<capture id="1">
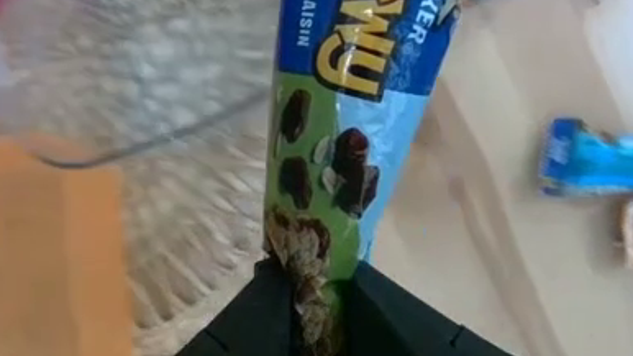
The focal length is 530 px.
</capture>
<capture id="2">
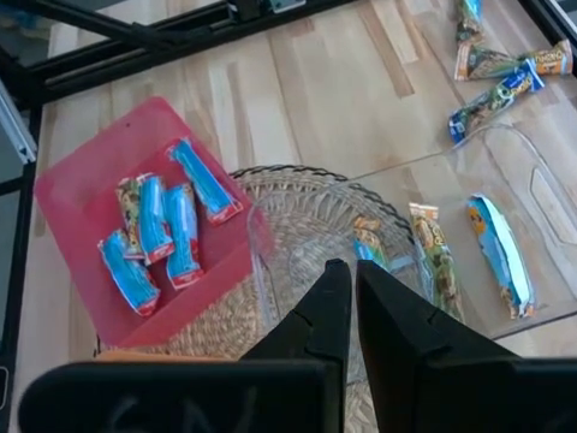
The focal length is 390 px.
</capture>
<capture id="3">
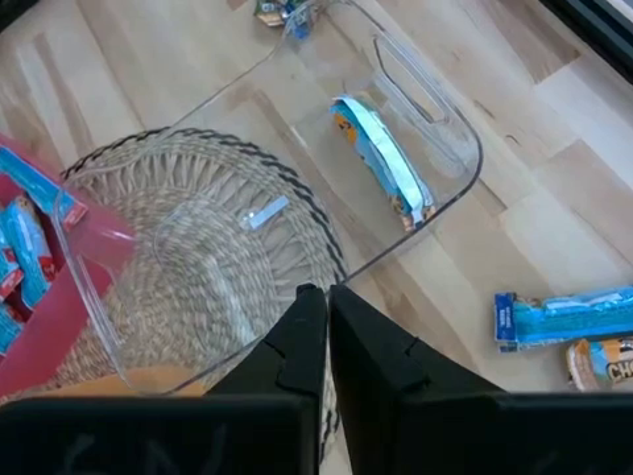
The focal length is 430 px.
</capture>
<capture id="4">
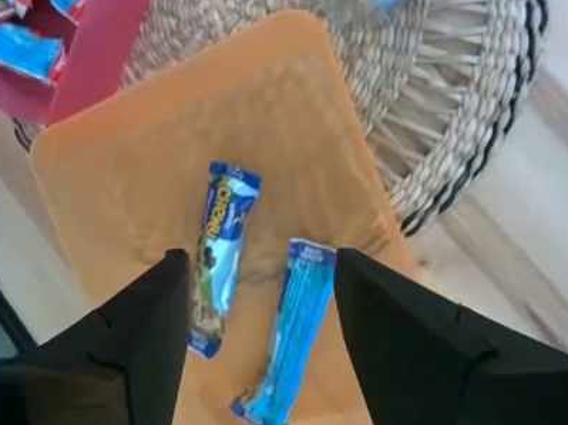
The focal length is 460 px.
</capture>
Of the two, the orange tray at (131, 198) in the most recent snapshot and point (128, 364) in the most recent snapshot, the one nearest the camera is point (128, 364) in the most recent snapshot.
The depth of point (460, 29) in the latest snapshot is 277mm.
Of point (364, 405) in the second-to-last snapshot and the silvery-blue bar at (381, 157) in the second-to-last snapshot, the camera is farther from the silvery-blue bar at (381, 157) in the second-to-last snapshot.
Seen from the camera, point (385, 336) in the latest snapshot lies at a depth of 85mm.
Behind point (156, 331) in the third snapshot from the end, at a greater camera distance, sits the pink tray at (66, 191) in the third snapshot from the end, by 119mm.
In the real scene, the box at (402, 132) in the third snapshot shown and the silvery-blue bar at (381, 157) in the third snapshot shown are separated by 47mm, point to point.
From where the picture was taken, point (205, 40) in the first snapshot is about 305mm away.
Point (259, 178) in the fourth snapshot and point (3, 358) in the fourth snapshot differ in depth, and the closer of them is point (259, 178) in the fourth snapshot.
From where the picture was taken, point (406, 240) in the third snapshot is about 344mm away.
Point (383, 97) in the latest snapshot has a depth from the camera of 290mm.
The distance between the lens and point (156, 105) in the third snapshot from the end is 499mm.
